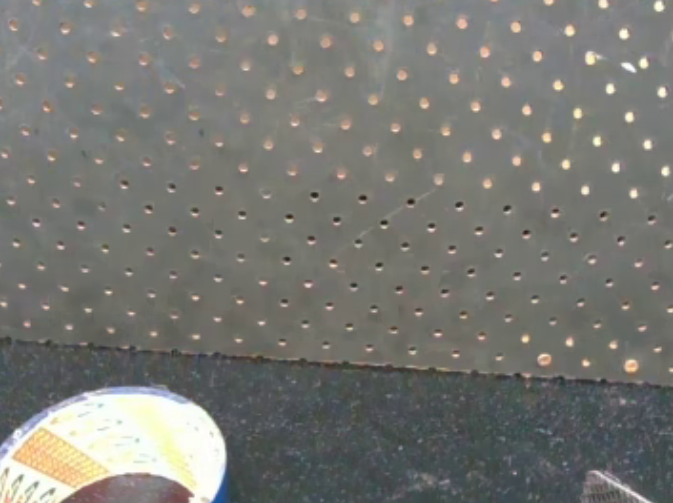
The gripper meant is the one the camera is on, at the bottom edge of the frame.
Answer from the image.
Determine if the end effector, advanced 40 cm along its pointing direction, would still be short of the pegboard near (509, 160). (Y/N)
N
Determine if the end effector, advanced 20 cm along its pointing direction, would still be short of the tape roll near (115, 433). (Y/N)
N
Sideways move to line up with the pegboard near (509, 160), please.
Maybe 10.8 cm to the right.
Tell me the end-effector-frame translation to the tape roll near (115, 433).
You'd move 7.7 cm to the left, 10.5 cm down and 13.2 cm forward.
